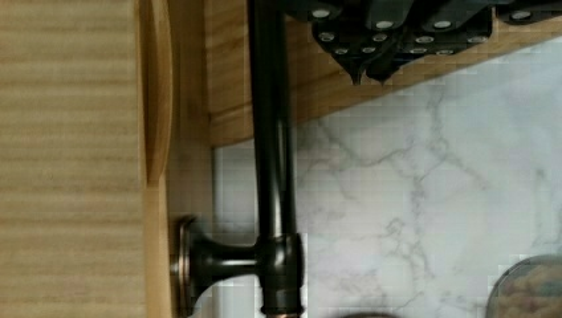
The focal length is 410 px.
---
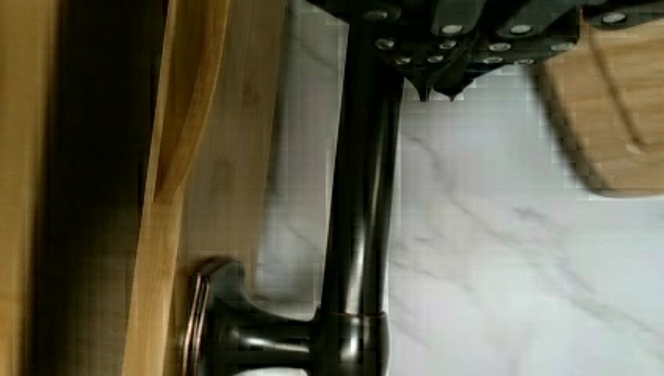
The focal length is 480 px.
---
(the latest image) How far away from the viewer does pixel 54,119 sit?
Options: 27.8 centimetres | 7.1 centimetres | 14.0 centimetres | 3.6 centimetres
14.0 centimetres
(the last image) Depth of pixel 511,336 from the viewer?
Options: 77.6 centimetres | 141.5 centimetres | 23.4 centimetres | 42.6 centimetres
23.4 centimetres
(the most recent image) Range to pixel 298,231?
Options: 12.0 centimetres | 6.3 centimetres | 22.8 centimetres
22.8 centimetres
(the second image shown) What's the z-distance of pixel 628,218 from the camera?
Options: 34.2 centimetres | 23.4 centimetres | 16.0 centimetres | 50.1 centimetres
23.4 centimetres
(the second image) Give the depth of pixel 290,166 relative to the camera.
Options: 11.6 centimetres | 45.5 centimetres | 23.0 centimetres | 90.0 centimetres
23.0 centimetres
